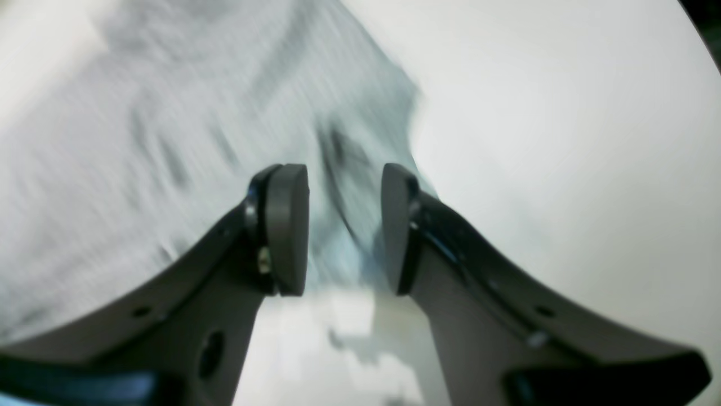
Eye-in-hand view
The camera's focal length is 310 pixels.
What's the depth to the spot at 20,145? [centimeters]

Roughly 32.4 cm from the viewpoint.

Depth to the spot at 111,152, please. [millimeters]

About 301 mm from the camera.

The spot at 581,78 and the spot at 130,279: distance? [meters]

roughly 0.418 m

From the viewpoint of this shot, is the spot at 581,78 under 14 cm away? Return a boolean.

false

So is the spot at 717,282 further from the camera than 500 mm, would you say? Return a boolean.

false

